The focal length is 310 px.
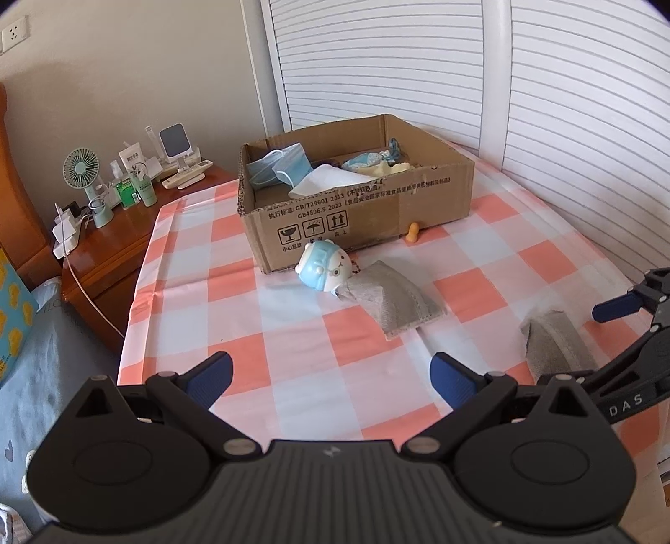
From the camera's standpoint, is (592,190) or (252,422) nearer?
(252,422)

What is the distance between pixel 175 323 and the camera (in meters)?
0.290

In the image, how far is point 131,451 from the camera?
1.85 inches

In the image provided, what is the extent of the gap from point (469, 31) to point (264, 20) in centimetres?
71.0

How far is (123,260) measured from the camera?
0.519m

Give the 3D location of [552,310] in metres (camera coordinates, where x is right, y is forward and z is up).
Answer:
(0.204, 0.238, -0.029)

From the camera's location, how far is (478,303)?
262mm

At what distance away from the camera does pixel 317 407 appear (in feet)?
0.707

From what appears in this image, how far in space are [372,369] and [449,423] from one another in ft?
0.567

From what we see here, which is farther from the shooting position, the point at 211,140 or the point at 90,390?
the point at 211,140

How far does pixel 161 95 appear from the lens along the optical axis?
719 millimetres

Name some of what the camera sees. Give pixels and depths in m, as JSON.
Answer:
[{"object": "wooden nightstand", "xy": [122, 234], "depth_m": 0.564}, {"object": "cardboard box", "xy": [369, 214], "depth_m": 0.305}, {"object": "grey folded cloth", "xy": [396, 301], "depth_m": 0.242}, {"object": "little green fan", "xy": [82, 170], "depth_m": 0.538}, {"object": "checkered tablecloth", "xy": [260, 331], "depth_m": 0.274}, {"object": "round blue-and-white plush toy", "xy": [325, 268], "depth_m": 0.269}]

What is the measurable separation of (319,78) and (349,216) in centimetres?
68.1

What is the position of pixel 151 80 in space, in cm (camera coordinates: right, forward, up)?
(-53.6, 67.0, 58.9)

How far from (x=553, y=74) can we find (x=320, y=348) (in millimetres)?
494

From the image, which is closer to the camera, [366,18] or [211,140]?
[366,18]

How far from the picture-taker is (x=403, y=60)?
52.6 cm

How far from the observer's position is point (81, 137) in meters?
0.609
